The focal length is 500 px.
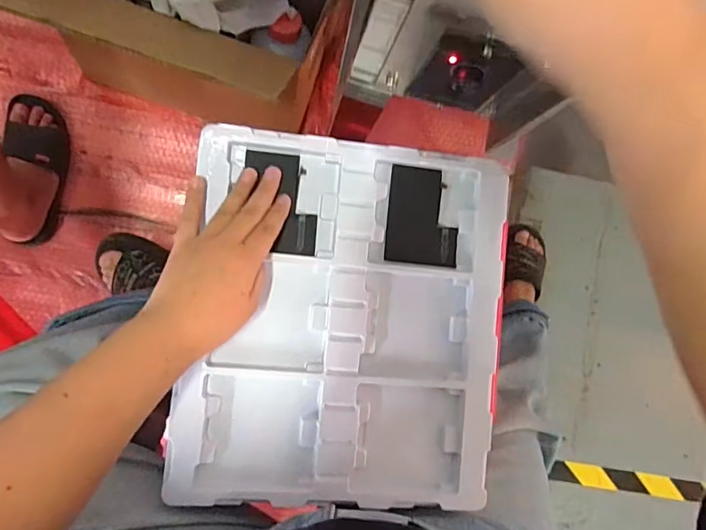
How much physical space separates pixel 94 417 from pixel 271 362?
6.45 inches

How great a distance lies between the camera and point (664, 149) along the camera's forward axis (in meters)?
0.163

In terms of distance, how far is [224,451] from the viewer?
0.424m

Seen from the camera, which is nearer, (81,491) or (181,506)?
(81,491)

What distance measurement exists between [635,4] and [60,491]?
1.118 ft

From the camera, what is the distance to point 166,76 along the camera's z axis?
0.757m

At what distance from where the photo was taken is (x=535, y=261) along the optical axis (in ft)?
3.214

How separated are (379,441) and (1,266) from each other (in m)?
0.776

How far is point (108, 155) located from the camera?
0.917 m

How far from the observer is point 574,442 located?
1.049 meters

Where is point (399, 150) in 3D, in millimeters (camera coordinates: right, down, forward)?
(43, -105, 461)

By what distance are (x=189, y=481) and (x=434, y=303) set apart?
0.259m

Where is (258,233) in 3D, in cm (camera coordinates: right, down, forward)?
(-7.6, -2.5, 40.4)

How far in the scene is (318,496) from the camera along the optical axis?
42.9 centimetres

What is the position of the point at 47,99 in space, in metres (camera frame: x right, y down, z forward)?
(-0.534, -0.289, 0.882)

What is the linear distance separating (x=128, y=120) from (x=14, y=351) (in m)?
0.569

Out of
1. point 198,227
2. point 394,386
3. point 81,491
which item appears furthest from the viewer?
point 394,386

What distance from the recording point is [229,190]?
1.415ft

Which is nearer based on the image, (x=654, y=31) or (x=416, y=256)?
(x=654, y=31)

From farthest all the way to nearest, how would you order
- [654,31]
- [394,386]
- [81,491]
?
[394,386], [81,491], [654,31]

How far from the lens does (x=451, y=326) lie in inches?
18.27

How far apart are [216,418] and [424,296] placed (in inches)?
8.32
